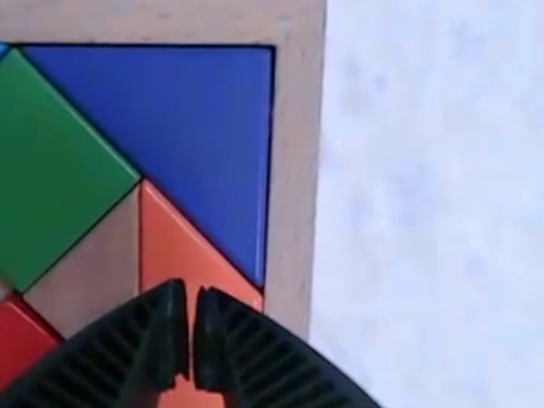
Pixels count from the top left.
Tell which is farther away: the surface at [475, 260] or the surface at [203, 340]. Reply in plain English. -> The surface at [475, 260].
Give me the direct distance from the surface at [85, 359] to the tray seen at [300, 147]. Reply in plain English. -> Straight line: 5.8 cm.
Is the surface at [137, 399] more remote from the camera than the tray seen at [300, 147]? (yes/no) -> No
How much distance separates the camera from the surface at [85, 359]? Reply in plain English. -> 10.3 cm, roughly.
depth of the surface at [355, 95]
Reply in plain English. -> Maybe 13.8 cm.
